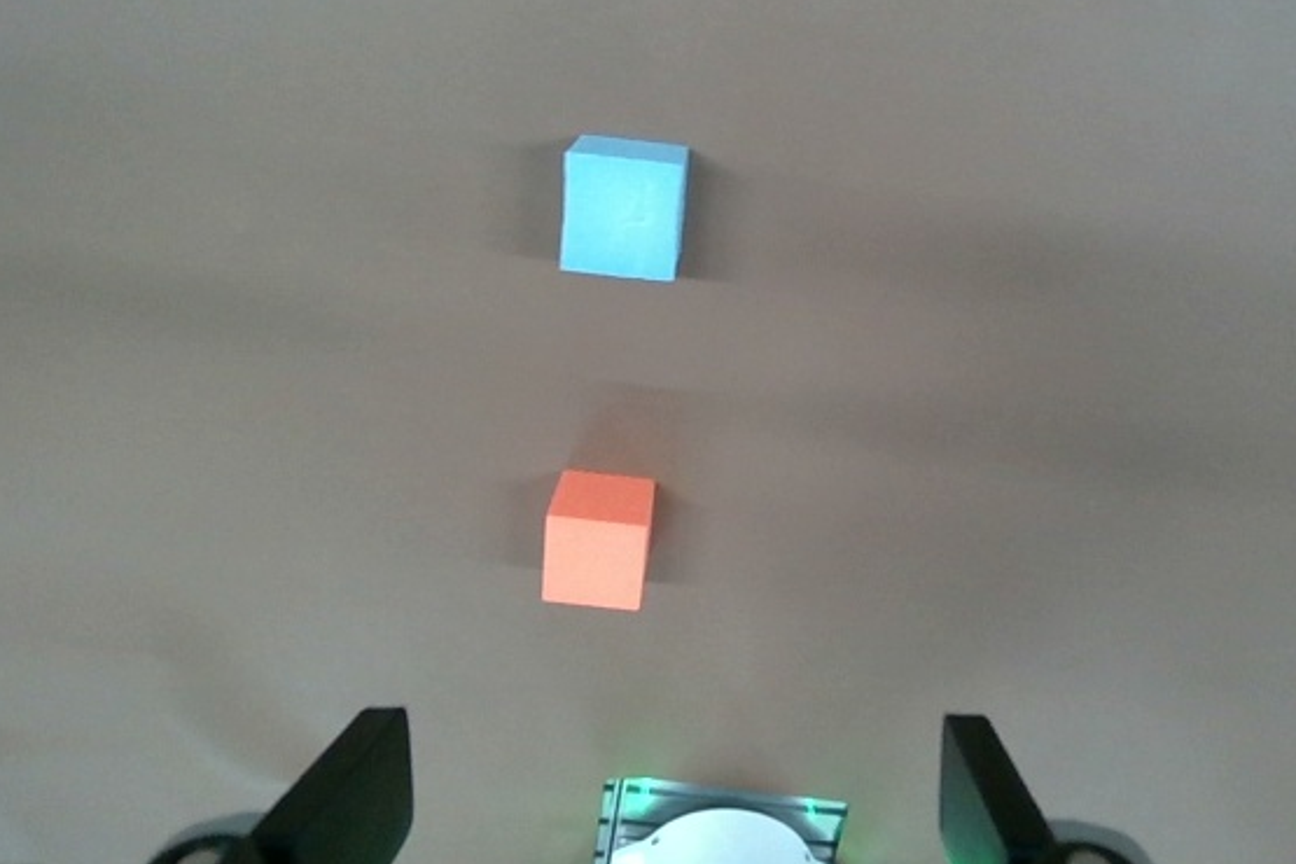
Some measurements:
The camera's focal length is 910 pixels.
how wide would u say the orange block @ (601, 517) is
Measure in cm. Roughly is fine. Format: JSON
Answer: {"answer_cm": 6}
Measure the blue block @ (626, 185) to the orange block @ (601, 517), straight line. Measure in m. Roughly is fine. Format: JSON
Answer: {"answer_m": 0.20}
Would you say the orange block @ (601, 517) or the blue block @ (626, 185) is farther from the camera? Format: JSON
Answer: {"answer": "orange block"}
